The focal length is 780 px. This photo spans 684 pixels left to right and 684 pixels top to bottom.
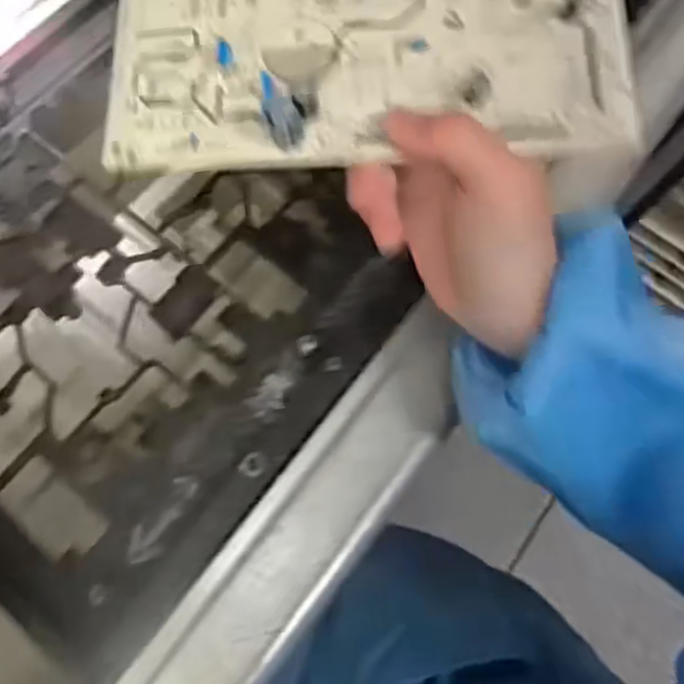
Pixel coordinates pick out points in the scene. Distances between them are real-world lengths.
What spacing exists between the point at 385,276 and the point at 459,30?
5.42 inches

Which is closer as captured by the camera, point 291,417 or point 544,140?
point 544,140

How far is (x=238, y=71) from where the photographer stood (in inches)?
11.77

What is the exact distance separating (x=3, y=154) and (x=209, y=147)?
0.171 m

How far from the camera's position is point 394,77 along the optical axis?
295 mm

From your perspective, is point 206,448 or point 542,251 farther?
point 206,448

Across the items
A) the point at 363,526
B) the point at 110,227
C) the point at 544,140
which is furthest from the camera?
the point at 110,227

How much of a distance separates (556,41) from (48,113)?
0.276 meters

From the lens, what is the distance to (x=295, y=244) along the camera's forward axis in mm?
402

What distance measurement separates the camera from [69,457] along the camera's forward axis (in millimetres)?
355

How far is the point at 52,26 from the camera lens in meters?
0.424

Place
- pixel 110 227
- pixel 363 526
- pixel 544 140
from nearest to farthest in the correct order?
pixel 544 140, pixel 363 526, pixel 110 227

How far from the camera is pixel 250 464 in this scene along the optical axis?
35.4cm

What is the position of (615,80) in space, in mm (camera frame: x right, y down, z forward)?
(98, -96, 289)

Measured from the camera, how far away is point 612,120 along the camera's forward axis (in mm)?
285

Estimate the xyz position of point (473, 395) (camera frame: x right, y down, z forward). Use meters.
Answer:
(0.052, 0.020, 0.341)

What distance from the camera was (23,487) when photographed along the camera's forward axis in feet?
1.446

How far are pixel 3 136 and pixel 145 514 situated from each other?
219 mm

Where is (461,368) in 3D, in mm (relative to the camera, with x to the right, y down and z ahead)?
(49, 9, 353)

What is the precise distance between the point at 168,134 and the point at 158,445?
5.76 inches

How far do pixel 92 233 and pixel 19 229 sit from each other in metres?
0.040

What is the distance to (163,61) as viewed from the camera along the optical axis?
30.2cm

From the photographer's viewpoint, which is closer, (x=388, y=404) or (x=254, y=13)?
(x=254, y=13)
